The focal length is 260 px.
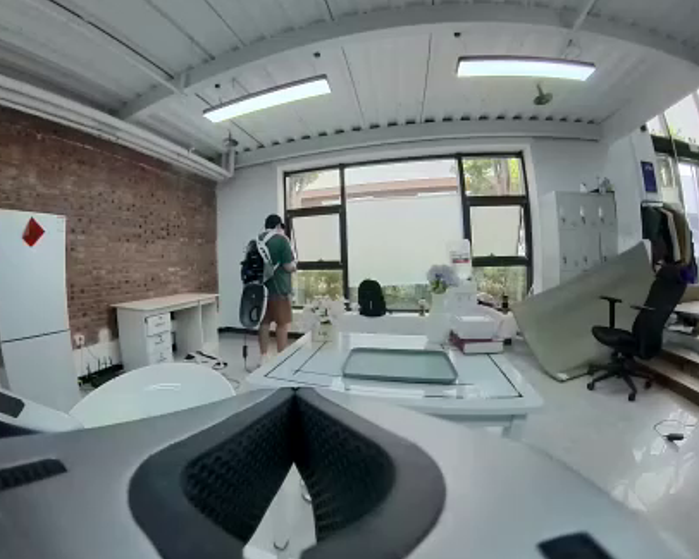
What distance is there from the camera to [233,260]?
3934mm

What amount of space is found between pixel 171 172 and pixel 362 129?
277.9cm

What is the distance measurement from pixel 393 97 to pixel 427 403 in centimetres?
309.5

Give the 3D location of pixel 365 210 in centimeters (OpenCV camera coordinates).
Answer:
(26.1, -103.5, 385.2)

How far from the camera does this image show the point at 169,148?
243.3 centimetres

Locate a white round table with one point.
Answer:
[154,393]

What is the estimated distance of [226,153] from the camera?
3584mm

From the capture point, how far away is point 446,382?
28.38 inches

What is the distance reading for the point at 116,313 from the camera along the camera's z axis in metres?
2.15

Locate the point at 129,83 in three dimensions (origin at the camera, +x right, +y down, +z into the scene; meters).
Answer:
(-2.073, -1.949, 1.561)

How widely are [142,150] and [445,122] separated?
3.97 metres

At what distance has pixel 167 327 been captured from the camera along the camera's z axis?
2265 millimetres

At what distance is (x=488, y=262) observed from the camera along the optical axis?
11.907 ft

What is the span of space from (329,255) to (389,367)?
3.22 m

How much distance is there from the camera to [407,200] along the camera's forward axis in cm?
374.5

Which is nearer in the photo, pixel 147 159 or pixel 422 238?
pixel 147 159

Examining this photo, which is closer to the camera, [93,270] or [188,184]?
[93,270]

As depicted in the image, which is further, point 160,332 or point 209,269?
point 209,269
